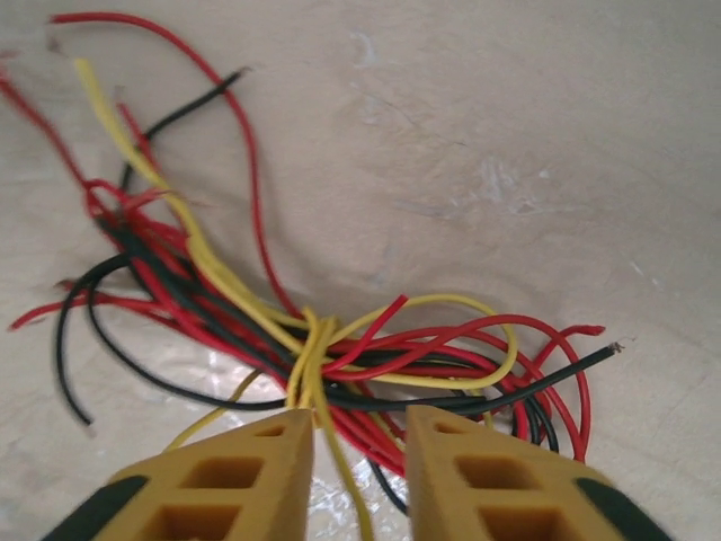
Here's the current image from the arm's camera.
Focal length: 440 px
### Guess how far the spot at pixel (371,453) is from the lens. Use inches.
About 6 in.

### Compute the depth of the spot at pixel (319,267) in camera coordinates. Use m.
About 0.18 m.

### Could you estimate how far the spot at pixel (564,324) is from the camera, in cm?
About 17 cm.

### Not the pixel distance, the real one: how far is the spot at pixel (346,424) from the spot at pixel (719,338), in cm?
About 14 cm.

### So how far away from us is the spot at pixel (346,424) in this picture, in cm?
About 15 cm.

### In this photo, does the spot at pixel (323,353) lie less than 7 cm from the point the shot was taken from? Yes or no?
No.

